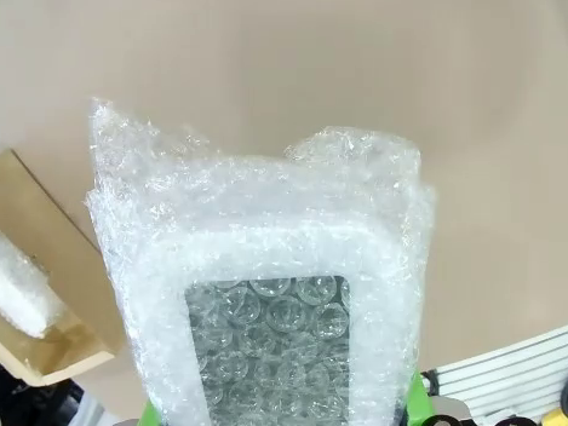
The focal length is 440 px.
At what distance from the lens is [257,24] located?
1.033ft

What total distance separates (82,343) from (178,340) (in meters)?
0.498

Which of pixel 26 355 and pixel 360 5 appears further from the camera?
pixel 26 355

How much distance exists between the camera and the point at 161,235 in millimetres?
96

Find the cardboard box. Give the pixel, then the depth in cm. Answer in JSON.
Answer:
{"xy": [17, 270], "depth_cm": 45.6}

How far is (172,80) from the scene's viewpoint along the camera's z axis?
35.1cm

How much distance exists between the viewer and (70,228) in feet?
1.467

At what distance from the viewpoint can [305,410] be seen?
110 millimetres

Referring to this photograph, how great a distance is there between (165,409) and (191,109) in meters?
0.292

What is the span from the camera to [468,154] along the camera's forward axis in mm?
334

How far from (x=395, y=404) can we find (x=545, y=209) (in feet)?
1.022

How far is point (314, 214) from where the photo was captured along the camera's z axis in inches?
3.84

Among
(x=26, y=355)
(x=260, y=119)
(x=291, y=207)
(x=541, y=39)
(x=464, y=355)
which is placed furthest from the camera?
(x=26, y=355)

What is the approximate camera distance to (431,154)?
0.340 m

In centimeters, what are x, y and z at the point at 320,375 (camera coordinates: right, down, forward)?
(0.9, 4.1, 10.7)

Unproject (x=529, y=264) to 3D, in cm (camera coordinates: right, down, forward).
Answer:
(23.3, 4.5, 37.1)

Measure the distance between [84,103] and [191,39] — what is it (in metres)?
0.128

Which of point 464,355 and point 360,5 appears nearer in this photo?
point 360,5
